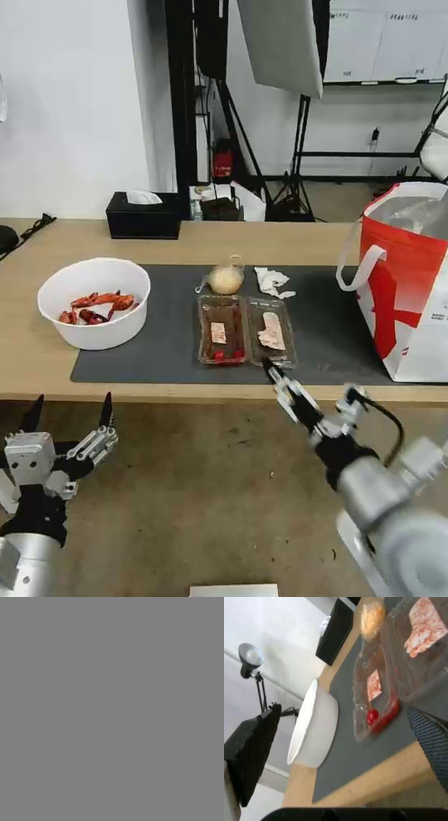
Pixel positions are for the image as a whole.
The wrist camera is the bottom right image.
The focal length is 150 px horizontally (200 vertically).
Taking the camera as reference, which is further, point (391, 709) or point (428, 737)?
point (391, 709)

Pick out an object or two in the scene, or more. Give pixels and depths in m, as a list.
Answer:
- tray [400,668]: 0.276 m

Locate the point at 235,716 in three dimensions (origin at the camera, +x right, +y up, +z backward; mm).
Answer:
(-756, -39, -1116)

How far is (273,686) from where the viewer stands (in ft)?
3.52

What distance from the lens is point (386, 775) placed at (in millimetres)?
240

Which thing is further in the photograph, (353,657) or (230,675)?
(230,675)

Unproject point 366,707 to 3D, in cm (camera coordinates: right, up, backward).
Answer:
(6.3, 0.2, -31.7)

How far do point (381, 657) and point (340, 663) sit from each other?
323 millimetres

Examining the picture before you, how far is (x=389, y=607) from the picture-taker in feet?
1.31

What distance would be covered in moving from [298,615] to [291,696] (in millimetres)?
455

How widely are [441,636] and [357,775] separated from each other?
22.6 centimetres

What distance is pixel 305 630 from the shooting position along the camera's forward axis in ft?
2.76

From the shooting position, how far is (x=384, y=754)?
0.26 metres

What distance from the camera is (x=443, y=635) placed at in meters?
0.22

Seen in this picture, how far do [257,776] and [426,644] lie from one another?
0.871 feet

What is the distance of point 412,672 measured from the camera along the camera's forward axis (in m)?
0.25

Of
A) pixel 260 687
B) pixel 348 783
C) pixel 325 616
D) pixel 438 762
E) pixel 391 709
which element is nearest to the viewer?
pixel 438 762

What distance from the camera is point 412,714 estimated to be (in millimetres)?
118
